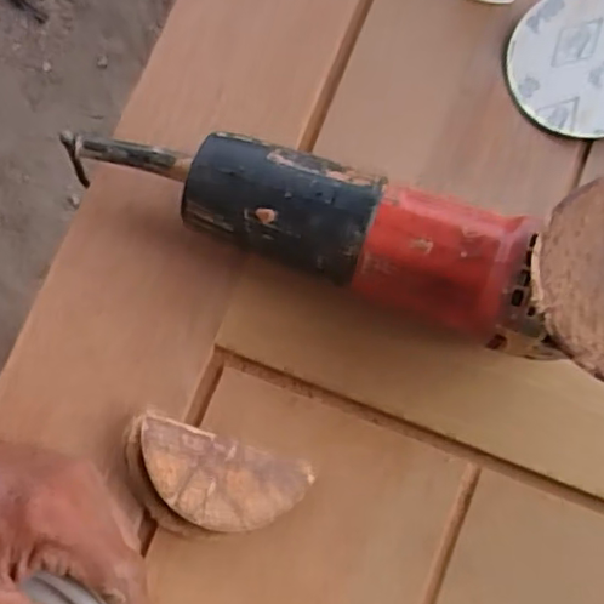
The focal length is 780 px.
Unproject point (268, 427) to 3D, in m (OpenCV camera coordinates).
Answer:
(-0.019, 0.071, 0.442)

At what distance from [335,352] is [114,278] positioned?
13.5 cm

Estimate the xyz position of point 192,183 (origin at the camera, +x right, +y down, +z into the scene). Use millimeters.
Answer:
(-58, -62, 408)

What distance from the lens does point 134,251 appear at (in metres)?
0.454

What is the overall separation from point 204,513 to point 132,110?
0.241 m

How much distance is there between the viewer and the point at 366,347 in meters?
0.442

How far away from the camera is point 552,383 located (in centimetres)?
43.2

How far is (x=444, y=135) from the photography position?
47.9cm

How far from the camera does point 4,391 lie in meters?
0.439

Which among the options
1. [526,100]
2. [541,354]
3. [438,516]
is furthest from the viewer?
[526,100]

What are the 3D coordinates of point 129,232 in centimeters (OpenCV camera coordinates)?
(-10.2, -4.1, 45.7)

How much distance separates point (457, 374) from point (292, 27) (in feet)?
0.793

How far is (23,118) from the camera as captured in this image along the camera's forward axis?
136.5 cm

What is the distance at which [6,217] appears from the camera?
1.330 metres

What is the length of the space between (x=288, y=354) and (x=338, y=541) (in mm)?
107

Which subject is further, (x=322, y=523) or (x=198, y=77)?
(x=198, y=77)

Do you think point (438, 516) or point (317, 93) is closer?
point (438, 516)

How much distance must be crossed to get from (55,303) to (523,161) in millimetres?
290

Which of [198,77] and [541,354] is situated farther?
[198,77]

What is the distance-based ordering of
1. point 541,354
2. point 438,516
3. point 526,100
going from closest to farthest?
point 541,354 < point 438,516 < point 526,100

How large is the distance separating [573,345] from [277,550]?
0.657 feet

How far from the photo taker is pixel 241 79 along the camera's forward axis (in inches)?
19.10

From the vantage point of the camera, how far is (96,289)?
0.449 meters
